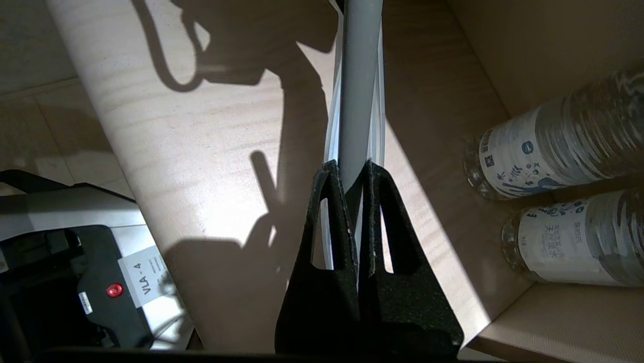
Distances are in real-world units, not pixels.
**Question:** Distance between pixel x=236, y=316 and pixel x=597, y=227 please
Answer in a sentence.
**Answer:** Pixel x=597, y=227 lies at a distance from pixel x=236, y=316 of about 26.5 cm.

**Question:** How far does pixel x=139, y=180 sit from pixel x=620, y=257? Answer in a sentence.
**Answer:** Measured in 3D, the distance from pixel x=620, y=257 to pixel x=139, y=180 is 34.1 cm.

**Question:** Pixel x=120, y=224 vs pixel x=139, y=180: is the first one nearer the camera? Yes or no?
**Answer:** No

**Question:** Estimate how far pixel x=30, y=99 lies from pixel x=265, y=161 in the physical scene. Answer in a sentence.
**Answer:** The vector from pixel x=265, y=161 to pixel x=30, y=99 has a length of 103.7 cm.

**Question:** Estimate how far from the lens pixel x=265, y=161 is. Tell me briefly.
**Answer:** The distance from the camera to pixel x=265, y=161 is 25.2 cm.

